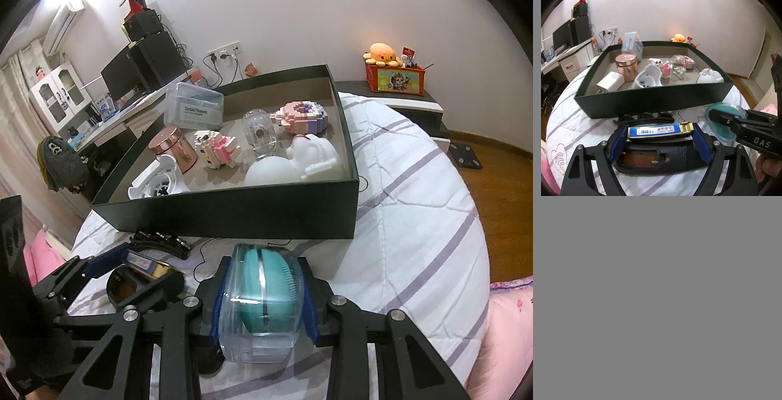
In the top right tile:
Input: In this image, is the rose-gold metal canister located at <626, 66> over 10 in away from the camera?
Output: No.
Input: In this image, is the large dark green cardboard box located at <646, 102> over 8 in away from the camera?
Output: No.
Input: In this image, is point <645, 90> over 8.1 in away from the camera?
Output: No.
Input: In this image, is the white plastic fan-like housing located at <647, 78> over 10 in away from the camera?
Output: No.
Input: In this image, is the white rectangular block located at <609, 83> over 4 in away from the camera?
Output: Yes.
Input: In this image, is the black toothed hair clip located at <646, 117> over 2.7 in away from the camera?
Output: Yes.
